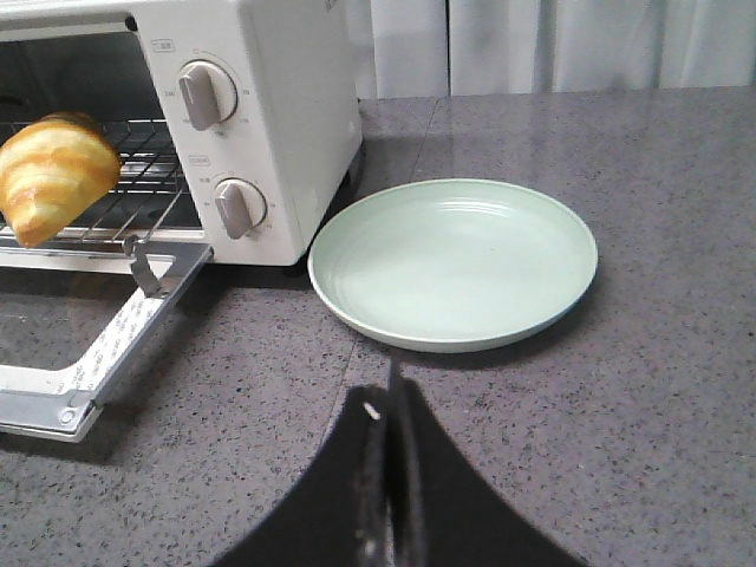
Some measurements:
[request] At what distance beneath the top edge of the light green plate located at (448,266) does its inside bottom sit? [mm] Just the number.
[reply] 24
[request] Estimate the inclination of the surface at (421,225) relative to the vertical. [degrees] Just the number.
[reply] 78
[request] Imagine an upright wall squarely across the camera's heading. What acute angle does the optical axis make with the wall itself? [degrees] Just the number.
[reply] 53
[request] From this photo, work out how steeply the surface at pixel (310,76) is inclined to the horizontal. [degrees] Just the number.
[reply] 90
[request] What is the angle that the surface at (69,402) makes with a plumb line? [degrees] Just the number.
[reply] 82
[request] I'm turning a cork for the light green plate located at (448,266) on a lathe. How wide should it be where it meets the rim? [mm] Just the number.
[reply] 188
